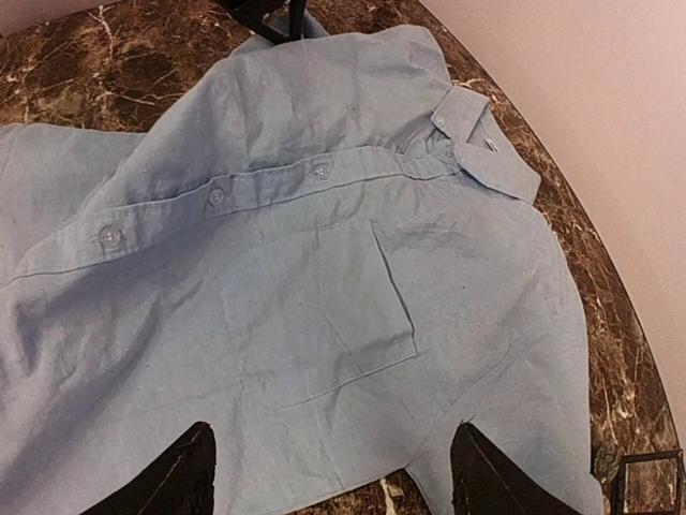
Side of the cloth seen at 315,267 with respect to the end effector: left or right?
left
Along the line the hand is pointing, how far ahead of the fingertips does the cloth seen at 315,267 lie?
177 mm
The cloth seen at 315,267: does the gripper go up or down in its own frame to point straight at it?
down
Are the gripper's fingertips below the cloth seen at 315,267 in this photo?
yes
